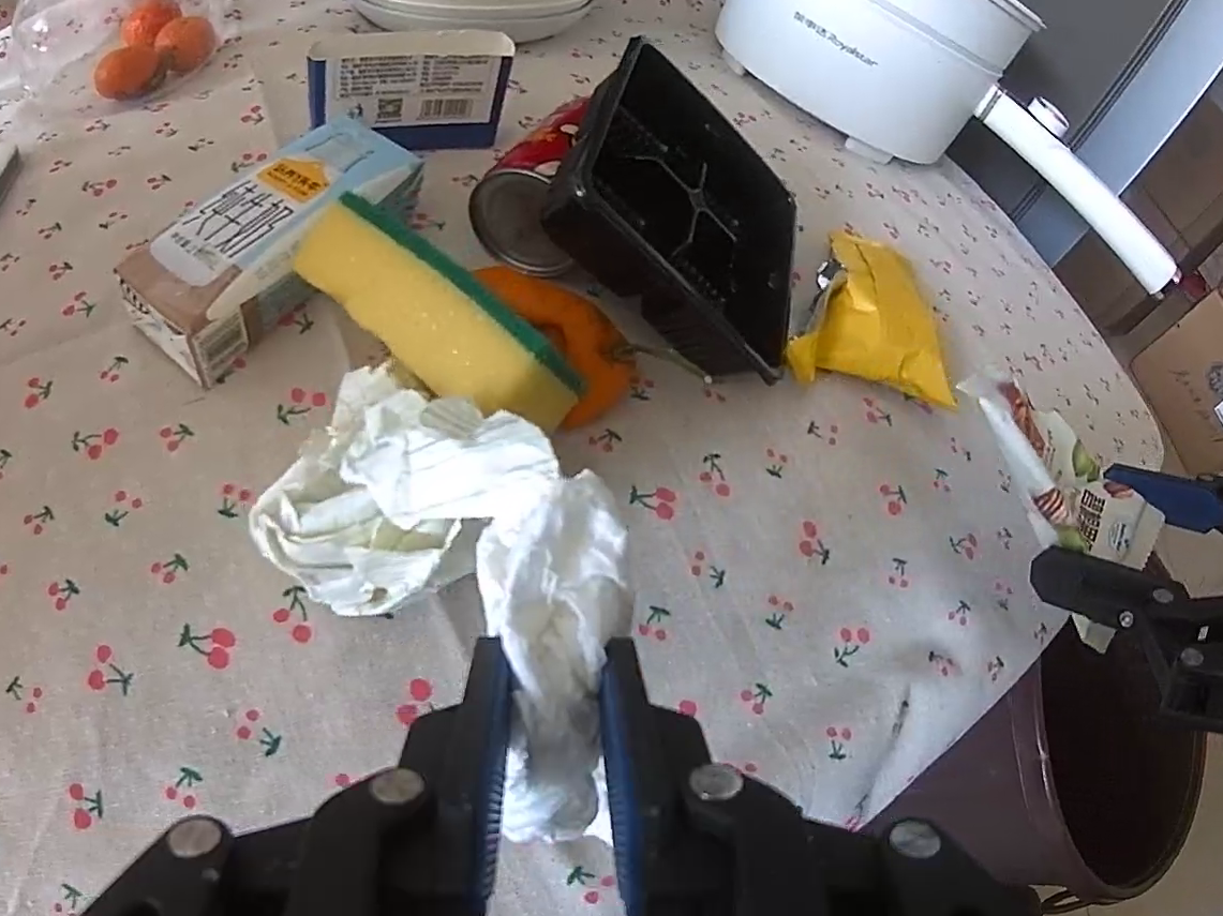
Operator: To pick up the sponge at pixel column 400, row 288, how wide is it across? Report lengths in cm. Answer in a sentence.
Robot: The estimated width of the sponge at pixel column 400, row 288 is 3.0 centimetres.
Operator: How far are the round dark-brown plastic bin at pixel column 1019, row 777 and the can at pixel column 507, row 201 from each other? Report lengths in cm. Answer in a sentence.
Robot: The can at pixel column 507, row 201 lies at a distance from the round dark-brown plastic bin at pixel column 1019, row 777 of about 36.4 centimetres.
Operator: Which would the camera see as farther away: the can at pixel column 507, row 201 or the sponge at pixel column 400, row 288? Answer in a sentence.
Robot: Between the can at pixel column 507, row 201 and the sponge at pixel column 400, row 288, the one lying at greater depth is the can.
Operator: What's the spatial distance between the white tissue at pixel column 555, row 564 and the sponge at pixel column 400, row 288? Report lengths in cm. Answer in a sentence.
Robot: The direct distance between the white tissue at pixel column 555, row 564 and the sponge at pixel column 400, row 288 works out to 9.5 centimetres.
